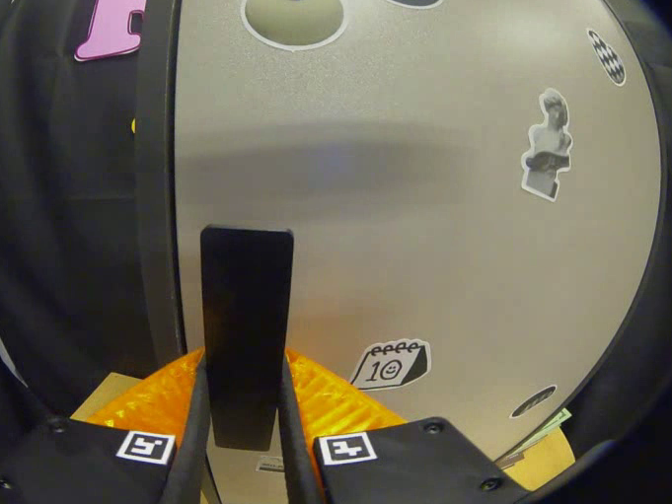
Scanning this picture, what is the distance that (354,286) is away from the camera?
0.460ft

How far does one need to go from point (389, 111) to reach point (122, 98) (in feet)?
2.24

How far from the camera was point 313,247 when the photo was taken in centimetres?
12.9

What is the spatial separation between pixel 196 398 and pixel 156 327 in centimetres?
6.3

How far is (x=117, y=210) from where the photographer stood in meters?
0.54

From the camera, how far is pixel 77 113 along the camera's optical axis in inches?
17.88

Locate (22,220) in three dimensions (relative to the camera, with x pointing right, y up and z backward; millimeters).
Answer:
(-702, 61, -447)

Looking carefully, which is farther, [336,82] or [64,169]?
[64,169]

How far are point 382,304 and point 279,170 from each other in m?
0.08

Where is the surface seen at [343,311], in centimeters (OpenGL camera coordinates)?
(0.5, -3.1, -14.4)

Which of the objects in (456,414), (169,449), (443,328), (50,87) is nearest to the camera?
(169,449)

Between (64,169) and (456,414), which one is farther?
(64,169)

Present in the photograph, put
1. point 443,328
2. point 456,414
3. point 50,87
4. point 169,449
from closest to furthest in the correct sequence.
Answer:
point 169,449 < point 443,328 < point 456,414 < point 50,87

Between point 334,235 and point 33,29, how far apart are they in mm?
1003

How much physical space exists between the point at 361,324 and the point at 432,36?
0.15 metres

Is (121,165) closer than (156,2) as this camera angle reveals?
No

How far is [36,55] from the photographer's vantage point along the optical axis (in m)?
0.35

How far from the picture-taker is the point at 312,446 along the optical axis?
0.07 metres

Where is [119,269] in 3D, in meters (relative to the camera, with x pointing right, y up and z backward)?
(-0.464, -0.057, -0.570)

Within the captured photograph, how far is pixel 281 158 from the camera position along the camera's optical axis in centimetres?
11.5

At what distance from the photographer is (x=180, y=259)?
12.5 cm

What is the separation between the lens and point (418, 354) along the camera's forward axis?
0.16m

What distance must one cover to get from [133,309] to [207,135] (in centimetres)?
67.7
